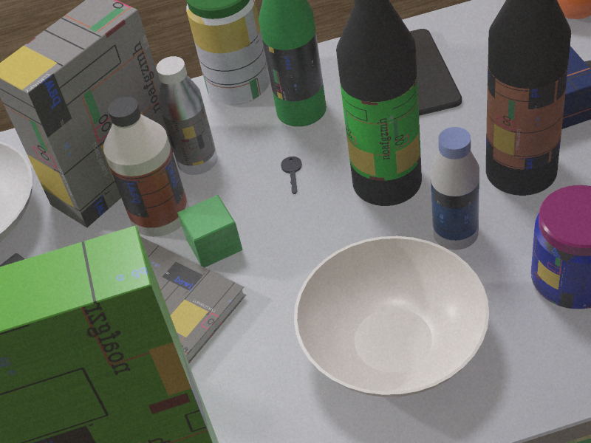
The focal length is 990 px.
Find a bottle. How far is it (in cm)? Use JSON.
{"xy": [185, 118], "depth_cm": 106.6}
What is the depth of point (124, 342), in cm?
65.9
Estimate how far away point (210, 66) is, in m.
1.156
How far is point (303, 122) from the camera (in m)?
1.157
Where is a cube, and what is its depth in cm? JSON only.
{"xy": [210, 231], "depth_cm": 100.7}
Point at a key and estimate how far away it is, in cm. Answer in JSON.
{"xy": [292, 170], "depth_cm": 111.1}
